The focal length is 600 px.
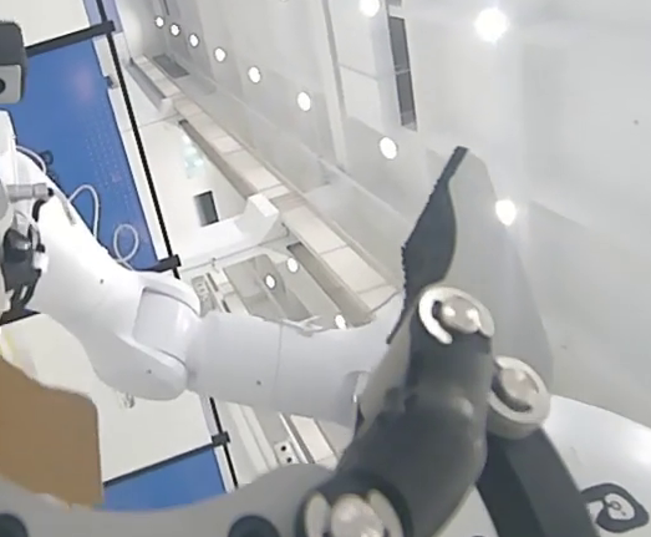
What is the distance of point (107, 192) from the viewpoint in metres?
3.054

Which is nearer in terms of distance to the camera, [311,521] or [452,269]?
[311,521]

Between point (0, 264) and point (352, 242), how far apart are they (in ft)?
21.040

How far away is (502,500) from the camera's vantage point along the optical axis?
0.089 metres

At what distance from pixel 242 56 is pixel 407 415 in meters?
7.663

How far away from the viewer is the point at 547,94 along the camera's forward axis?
4562 millimetres

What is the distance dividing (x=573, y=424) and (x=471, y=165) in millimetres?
414

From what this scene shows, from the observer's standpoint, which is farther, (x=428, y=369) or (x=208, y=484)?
(x=208, y=484)

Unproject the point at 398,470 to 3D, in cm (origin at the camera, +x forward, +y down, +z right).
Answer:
(7.1, 2.0, 0.7)

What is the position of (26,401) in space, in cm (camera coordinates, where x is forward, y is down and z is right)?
(17.2, 4.2, -8.6)

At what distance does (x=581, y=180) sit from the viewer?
4697 mm

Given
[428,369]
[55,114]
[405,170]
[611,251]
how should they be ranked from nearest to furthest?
[428,369]
[55,114]
[611,251]
[405,170]

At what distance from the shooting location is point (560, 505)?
3.42 inches

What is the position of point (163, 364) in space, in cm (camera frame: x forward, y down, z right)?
(57.0, 9.2, -14.7)

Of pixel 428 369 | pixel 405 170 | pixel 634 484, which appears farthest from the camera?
pixel 405 170

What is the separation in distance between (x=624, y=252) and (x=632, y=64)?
129.4 cm

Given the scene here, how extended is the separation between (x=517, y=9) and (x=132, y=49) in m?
4.883

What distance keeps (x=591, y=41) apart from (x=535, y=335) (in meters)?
4.626

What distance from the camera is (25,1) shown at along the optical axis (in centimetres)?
248.5

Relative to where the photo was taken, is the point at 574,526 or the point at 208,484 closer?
the point at 574,526

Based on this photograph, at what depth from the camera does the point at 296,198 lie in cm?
709.8

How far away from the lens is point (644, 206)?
447.2 cm

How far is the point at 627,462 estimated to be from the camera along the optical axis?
18.11 inches
